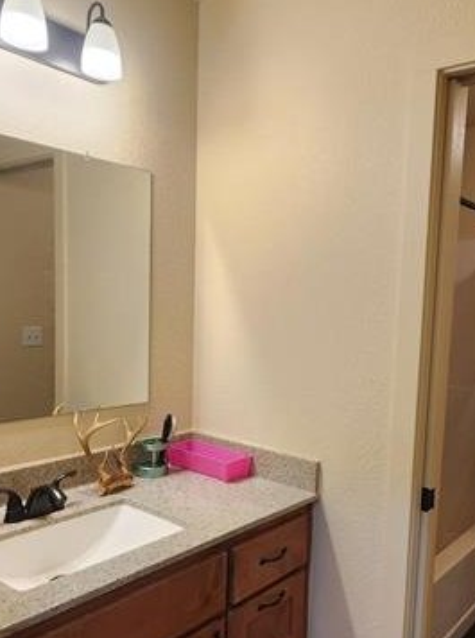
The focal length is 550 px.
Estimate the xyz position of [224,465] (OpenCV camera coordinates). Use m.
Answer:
(-0.03, 0.50, 1.87)

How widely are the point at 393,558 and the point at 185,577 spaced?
0.61 meters

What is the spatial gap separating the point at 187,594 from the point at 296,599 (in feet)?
1.62

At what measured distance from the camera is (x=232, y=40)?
2.01 metres

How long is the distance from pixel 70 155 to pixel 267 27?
76 centimetres

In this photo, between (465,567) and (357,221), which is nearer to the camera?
(357,221)

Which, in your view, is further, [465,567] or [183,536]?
[465,567]

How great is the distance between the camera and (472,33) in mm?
1402

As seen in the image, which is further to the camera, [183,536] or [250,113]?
[250,113]

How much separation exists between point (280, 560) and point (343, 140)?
1.29 meters

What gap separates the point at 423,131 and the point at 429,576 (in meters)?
1.28

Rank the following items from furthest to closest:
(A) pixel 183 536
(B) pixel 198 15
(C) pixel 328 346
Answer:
(B) pixel 198 15 > (C) pixel 328 346 > (A) pixel 183 536

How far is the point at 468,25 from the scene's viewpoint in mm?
1411

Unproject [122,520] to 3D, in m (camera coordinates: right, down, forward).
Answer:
(-0.33, 0.62, 1.71)

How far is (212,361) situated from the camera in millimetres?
2110

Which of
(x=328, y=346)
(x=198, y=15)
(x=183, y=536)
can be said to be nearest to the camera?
(x=183, y=536)

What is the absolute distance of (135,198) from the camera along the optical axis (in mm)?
1998

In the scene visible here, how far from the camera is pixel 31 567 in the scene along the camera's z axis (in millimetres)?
1554

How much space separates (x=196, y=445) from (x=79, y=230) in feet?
2.75

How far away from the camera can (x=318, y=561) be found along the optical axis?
1743mm

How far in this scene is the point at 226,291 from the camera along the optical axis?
2050 millimetres

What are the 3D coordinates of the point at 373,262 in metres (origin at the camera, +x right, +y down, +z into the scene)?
(0.41, -0.16, 1.61)

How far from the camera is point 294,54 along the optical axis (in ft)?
5.96
